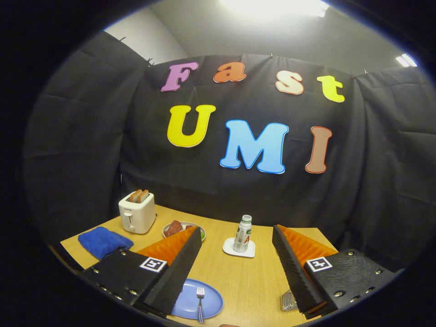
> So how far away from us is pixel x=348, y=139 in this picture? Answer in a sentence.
The distance from the camera to pixel x=348, y=139 comes out to 597 millimetres.
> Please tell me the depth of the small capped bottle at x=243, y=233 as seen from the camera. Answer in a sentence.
From the lens, the small capped bottle at x=243, y=233 is about 503 millimetres away.
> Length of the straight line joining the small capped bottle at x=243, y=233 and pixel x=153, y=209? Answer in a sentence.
The straight-line distance between the small capped bottle at x=243, y=233 and pixel x=153, y=209 is 482 millimetres.
